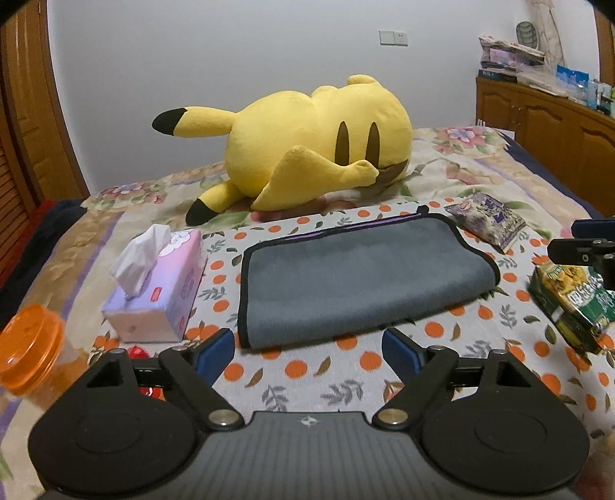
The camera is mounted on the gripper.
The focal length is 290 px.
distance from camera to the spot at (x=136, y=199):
25.9 inches
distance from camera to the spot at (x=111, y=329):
11.7 inches
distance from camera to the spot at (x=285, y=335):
10.4 inches
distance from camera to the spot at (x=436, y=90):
53.5 inches
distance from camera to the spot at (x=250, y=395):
9.1 inches
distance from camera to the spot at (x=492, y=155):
27.5 inches
